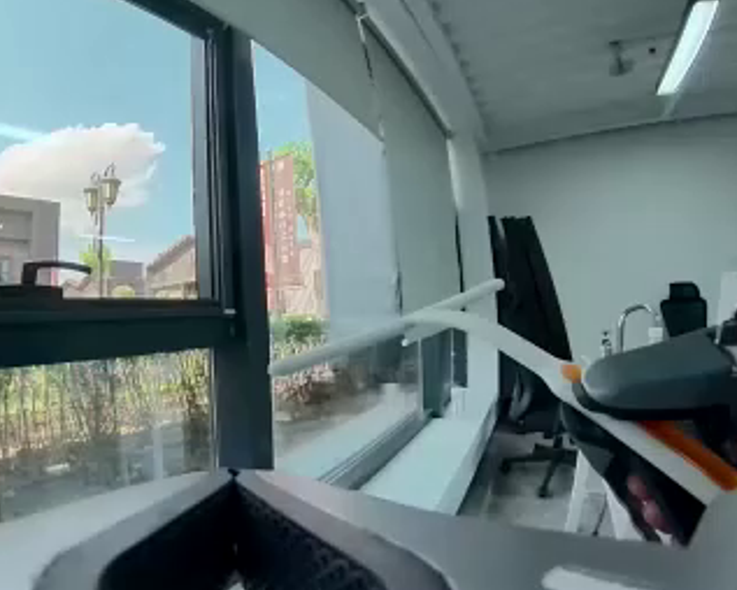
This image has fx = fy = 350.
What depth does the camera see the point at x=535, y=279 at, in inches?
Roughly 110.9 inches.
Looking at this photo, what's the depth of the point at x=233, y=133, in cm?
Roughly 70.0 centimeters.
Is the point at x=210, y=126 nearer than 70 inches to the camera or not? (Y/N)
Y.
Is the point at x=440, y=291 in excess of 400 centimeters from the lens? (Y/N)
N.
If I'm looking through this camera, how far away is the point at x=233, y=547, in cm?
Roughly 8.8 centimeters.
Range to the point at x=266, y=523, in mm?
Roughly 81 millimeters.
